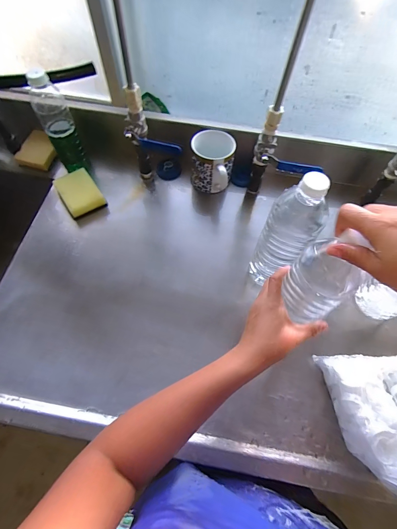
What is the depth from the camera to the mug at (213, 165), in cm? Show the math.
Opposite edges: (213, 129), (213, 193)
Physical span parallel to the image plane ~ 13.7 cm
Apparent span = 193 - 129 = 64 px
Focal length ~ 290 px
Depth = focal length * physical span / apparent span = 290 * 13.7 / 64 = 62.1 cm
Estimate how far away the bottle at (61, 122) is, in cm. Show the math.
Opposite edges: (32, 70), (80, 168)
Physical span parallel to the image plane ~ 22.0 cm
Apparent span = sqrt((80 - 32)**2 + (168 - 70)**2) = 109 px
Depth = focal length * physical span / apparent span = 290 * 22.0 / 109 = 58.5 cm
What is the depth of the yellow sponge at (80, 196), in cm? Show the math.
Opposite edges: (67, 173), (89, 212)
Physical span parallel to the image plane ~ 9.7 cm
Apparent span = sqrt((89 - 67)**2 + (212 - 173)**2) = 45 px
Depth = focal length * physical span / apparent span = 290 * 9.7 / 45 = 62.5 cm
